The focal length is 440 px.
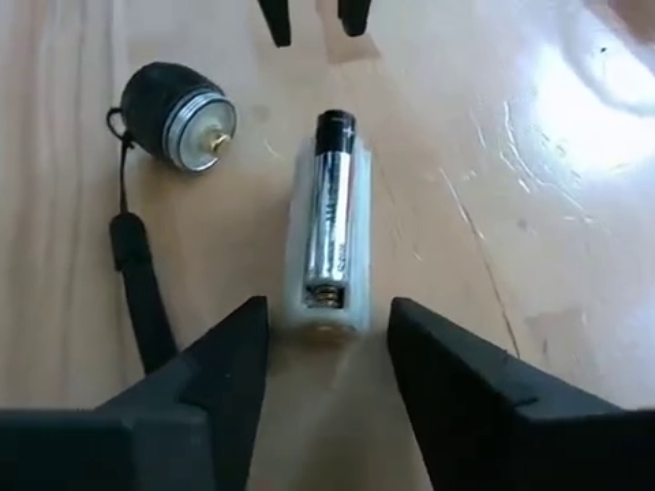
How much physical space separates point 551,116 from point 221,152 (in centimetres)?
11.1

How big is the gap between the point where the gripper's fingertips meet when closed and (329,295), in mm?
19

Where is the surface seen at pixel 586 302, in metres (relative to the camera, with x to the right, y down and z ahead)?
(0.065, 0.014, 0.116)

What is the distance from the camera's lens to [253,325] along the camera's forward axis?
88 mm

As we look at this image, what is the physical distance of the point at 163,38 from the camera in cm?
16.6

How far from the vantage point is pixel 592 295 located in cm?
11.7

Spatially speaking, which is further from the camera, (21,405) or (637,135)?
(637,135)

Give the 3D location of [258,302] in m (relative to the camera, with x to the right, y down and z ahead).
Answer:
(-0.016, 0.013, 0.102)

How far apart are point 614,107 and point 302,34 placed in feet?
0.378

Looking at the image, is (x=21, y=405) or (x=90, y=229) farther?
(x=90, y=229)

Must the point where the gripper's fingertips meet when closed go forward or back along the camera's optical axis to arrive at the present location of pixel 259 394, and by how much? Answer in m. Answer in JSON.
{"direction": "back", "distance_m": 0.022}

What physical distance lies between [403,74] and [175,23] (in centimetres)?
9.1

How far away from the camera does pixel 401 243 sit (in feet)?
0.406

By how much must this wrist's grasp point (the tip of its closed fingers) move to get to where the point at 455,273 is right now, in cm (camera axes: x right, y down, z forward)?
(3.0, -1.1, 1.0)

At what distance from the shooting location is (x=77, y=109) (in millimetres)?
146

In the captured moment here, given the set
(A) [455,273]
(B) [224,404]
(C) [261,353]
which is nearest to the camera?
(B) [224,404]

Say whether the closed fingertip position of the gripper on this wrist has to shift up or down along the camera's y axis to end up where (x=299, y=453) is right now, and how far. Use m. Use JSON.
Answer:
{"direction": "down", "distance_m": 0.025}

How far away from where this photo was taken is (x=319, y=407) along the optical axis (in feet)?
0.324

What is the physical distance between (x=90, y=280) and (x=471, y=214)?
10.6cm

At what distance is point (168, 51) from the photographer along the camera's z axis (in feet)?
0.534

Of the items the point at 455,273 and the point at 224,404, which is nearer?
the point at 224,404

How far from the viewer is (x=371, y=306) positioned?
113mm

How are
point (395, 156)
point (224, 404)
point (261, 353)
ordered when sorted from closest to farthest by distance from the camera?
point (224, 404)
point (261, 353)
point (395, 156)

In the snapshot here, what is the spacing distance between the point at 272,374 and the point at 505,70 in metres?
0.139

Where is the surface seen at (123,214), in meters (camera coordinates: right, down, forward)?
(-0.057, -0.009, 0.120)

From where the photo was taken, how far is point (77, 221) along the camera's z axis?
0.402ft

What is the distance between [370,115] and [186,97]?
64 millimetres
